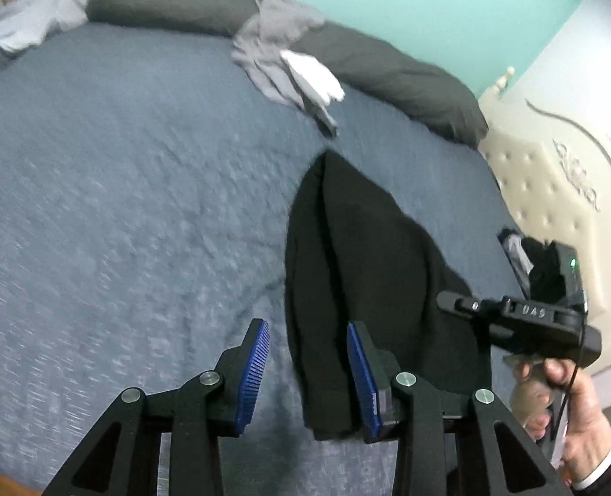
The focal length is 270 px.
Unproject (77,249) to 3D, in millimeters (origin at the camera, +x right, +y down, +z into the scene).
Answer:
(-256, 0, 224)

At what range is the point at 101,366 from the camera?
7.22 inches

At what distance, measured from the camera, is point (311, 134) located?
0.56 metres

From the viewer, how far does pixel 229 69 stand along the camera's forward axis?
0.60 meters

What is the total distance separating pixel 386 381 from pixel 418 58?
4.709ft

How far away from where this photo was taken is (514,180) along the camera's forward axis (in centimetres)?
94.1

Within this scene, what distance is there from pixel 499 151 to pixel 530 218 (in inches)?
15.02

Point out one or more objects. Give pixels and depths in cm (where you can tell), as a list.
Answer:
- folded black fleece garment (359, 263)
- blue-grey speckled bed cover (108, 219): 26.2 cm
- cream tufted headboard (561, 201)
- white cloth (293, 65): 66.6 cm
- long dark grey bolster pillow (394, 74): 85.6 cm

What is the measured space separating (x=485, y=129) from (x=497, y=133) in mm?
104

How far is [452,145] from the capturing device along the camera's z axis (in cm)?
103.1

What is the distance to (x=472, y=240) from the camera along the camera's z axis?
648mm

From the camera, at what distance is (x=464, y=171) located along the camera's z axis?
3.026ft

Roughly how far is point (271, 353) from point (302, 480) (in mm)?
148

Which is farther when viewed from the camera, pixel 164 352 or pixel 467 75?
pixel 467 75

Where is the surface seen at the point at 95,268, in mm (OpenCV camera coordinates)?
(-228, 21, 228)

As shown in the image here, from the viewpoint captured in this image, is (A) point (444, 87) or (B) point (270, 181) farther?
(A) point (444, 87)

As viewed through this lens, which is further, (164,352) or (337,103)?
(337,103)

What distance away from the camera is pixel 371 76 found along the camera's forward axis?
84.9 cm
